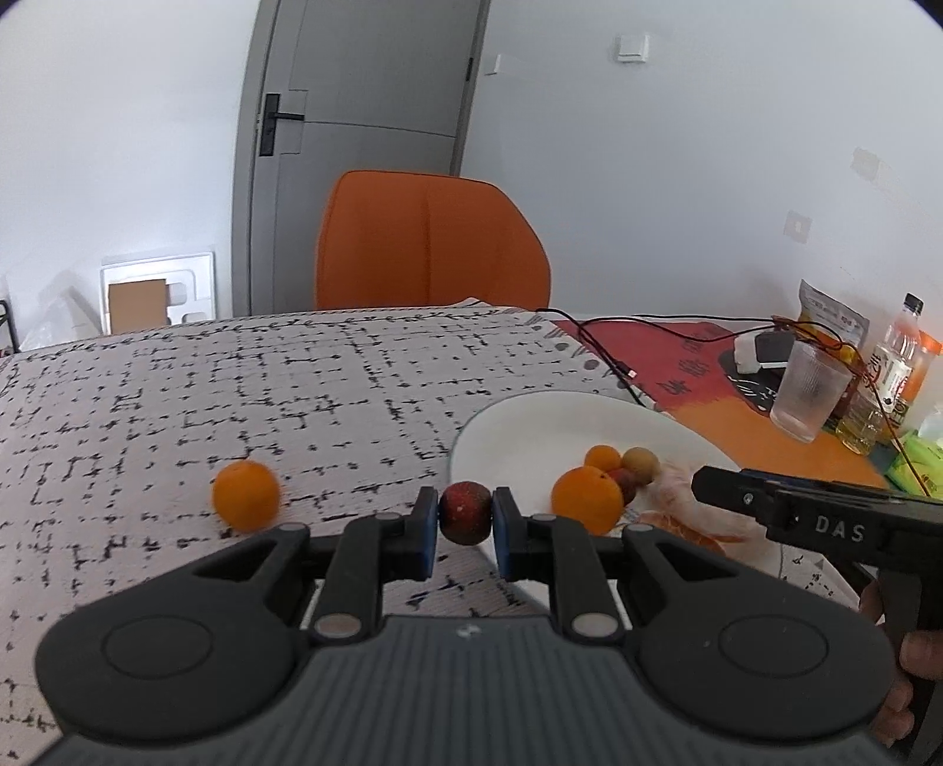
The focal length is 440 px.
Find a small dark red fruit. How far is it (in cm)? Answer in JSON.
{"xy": [463, 506], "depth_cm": 12.9}
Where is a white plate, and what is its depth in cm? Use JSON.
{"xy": [518, 445], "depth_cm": 27.3}
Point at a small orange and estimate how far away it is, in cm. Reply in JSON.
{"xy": [247, 493], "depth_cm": 19.5}
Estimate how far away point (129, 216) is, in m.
1.101
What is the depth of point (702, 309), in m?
0.830
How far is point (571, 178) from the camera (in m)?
1.111
